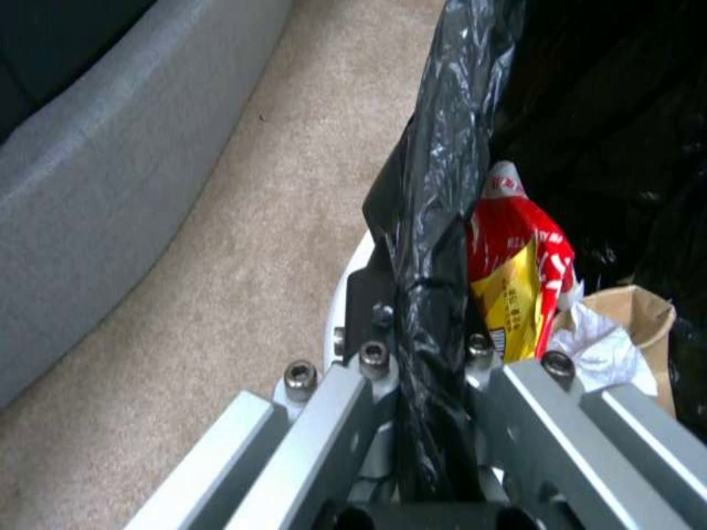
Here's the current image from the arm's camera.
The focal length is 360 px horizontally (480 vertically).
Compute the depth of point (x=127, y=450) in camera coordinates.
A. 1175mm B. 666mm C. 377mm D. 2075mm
C
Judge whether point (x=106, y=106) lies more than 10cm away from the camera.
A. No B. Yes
B
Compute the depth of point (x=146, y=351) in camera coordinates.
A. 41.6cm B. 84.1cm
A
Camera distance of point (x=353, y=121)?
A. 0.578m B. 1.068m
A
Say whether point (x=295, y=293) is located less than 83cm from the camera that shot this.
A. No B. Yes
B
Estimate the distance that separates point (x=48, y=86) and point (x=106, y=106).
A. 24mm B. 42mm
B
